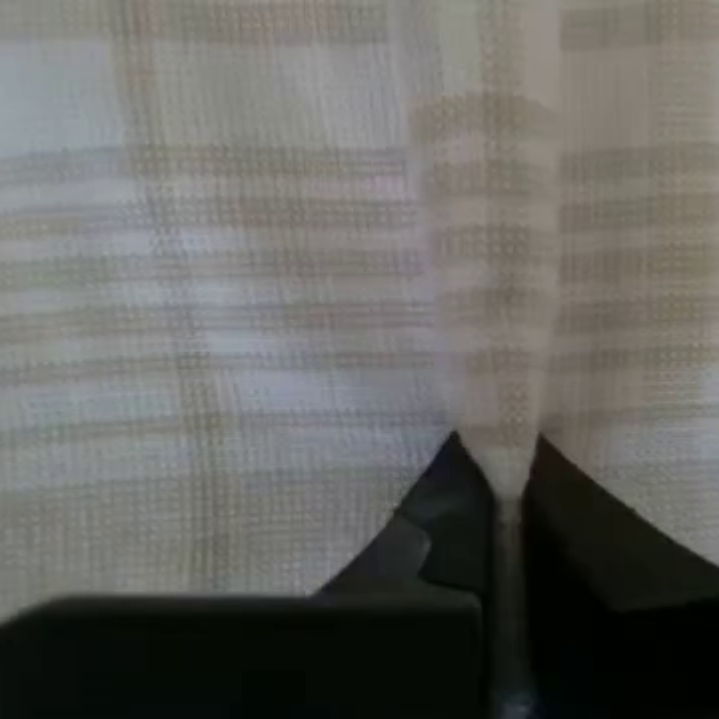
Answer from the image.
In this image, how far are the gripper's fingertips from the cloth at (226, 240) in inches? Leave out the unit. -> 2.2
